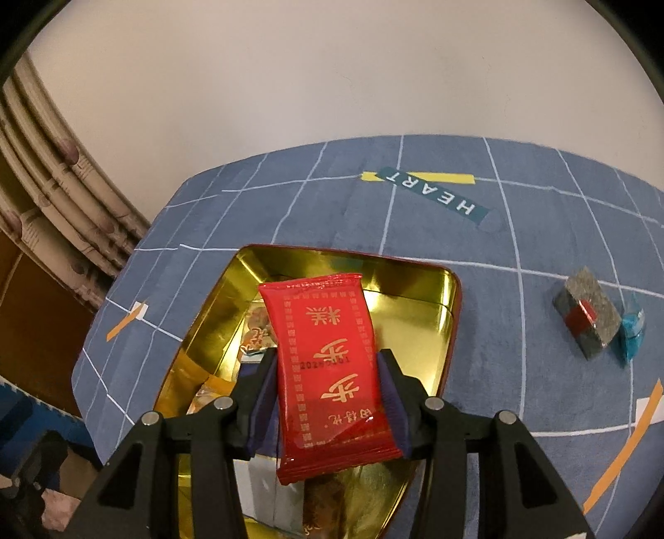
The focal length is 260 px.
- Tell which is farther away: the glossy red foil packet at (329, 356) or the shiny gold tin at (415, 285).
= shiny gold tin
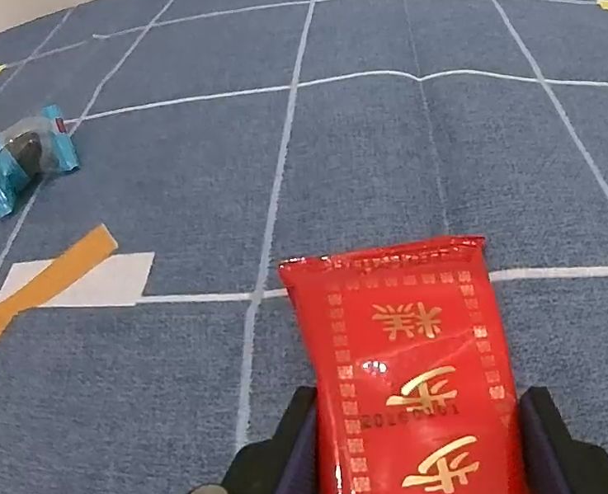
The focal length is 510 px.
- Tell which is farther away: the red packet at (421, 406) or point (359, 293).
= point (359, 293)
